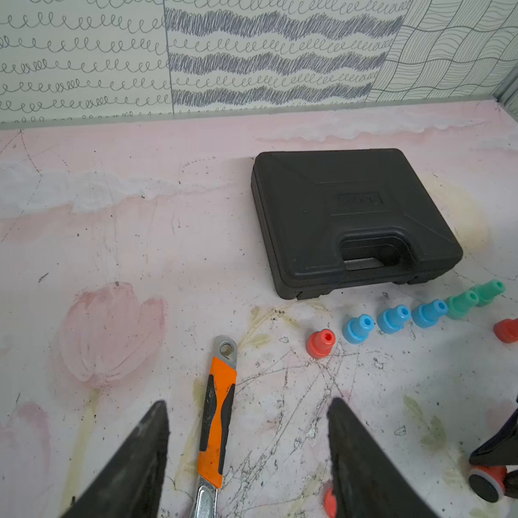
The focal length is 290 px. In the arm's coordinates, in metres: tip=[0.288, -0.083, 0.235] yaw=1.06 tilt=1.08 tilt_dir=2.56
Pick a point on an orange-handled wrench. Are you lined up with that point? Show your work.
Orange-handled wrench: at (218, 426)
Going straight down, the gripper lands at: (222, 449)
Error right in the picture ≈ -0.005 m
Error up in the picture ≈ 0.017 m
Picture right, in the arm's axes = (cos(yaw), sin(yaw)) = (cos(1.06), sin(1.06)) = (0.489, 0.872)
Picture up, in the arm's axes = (-sin(yaw), cos(yaw)) = (-0.872, 0.489)
Move = error right · picture right + error up · picture up = -0.005 · (0.489, 0.872) + 0.017 · (-0.872, 0.489) = (-0.017, 0.004) m
Target = tip + move = (0.288, -0.083) + (-0.017, 0.004) = (0.271, -0.079) m
Length of the move = √((-0.017)² + 0.004²) = 0.017 m
Lined up (within 0.02 m)? 0.017 < 0.02, so yes
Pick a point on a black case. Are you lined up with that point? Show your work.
Black case: at (346, 215)
Going straight down, the gripper lands at: (222, 449)
Error right in the picture ≈ 0.138 m
Error up in the picture ≈ 0.223 m
Picture right, in the arm's axes = (cos(yaw), sin(yaw)) = (cos(1.06), sin(1.06)) = (0.489, 0.872)
Picture up, in the arm's axes = (-sin(yaw), cos(yaw)) = (-0.872, 0.489)
Move = error right · picture right + error up · picture up = 0.138 · (0.489, 0.872) + 0.223 · (-0.872, 0.489) = (-0.127, 0.229) m
Target = tip + move = (0.288, -0.083) + (-0.127, 0.229) = (0.161, 0.146) m
Length of the move = √((-0.127)² + 0.229²) = 0.262 m
Lined up (within 0.02 m)? 0.262 ≥ 0.02, so no
